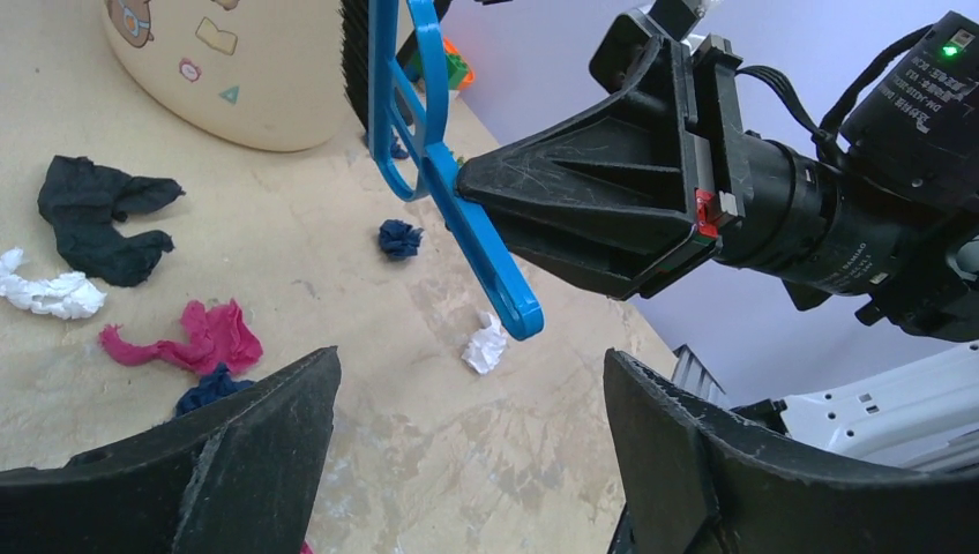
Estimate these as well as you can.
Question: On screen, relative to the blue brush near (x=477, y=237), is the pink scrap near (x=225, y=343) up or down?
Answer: down

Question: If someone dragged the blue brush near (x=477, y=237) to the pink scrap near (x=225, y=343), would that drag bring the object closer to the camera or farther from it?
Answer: farther

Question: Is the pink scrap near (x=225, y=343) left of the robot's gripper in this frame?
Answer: Yes

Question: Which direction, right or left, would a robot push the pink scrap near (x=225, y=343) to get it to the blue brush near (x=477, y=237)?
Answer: right

